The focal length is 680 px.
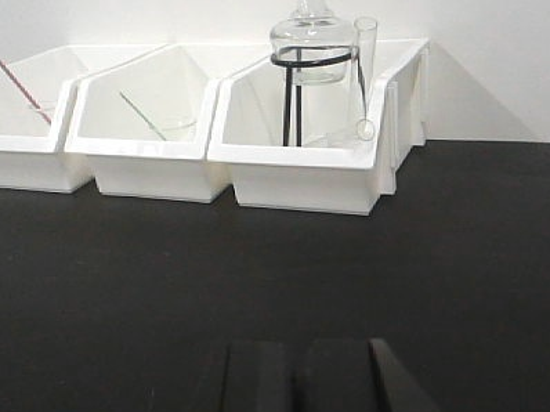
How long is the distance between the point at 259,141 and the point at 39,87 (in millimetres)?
331

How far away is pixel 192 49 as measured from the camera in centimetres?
82.6

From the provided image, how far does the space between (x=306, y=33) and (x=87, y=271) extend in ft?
0.90

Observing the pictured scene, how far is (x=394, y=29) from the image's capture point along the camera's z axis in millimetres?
725

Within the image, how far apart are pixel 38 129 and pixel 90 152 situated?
0.647 feet

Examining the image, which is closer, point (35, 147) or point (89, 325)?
point (89, 325)

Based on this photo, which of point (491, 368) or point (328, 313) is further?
point (328, 313)

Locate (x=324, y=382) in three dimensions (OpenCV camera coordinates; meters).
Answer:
(0.007, 0.026, 0.100)

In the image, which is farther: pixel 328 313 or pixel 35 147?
pixel 35 147

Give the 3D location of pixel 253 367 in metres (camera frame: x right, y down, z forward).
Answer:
(-0.003, 0.025, 0.104)

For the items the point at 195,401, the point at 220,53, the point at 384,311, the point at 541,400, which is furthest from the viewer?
the point at 220,53

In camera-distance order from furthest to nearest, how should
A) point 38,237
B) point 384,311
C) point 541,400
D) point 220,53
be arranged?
1. point 220,53
2. point 38,237
3. point 384,311
4. point 541,400

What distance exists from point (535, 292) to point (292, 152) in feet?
0.74

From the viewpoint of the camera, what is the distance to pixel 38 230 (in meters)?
0.64

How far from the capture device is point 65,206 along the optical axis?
0.68 metres

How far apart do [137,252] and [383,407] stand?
1.629ft

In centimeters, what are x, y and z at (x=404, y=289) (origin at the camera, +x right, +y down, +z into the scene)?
(9.1, 5.9, 47.4)

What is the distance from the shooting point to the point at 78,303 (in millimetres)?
508

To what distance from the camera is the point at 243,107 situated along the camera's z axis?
63.5 centimetres

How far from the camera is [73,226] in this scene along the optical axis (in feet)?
2.09

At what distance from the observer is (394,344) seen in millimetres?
418

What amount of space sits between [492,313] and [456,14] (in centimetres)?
37.2

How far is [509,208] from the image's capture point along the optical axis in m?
0.57
